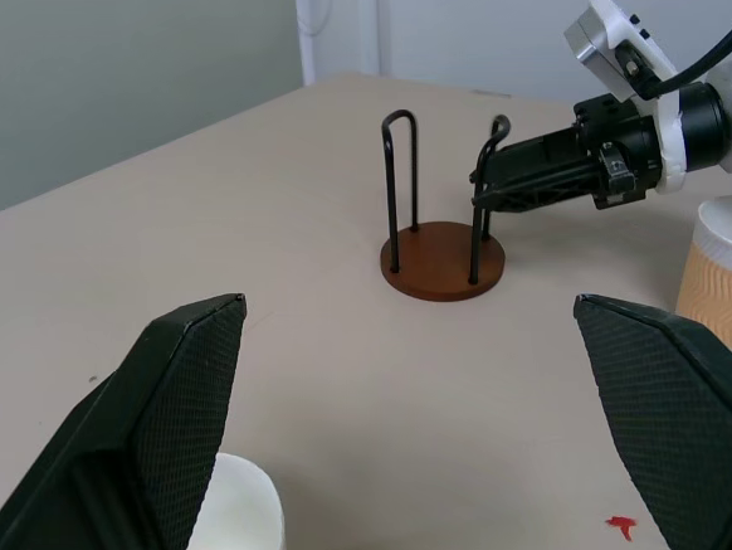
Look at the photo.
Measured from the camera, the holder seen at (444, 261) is 0.414 m away.
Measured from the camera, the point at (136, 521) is 0.063 m away.
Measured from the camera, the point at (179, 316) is 0.082 m away.
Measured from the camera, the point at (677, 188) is 0.303 m away.
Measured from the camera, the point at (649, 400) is 0.079 m away.
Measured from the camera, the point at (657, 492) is 0.077 m away.
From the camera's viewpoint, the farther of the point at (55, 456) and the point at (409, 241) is the point at (409, 241).
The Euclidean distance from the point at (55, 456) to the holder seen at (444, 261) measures 0.372 m.
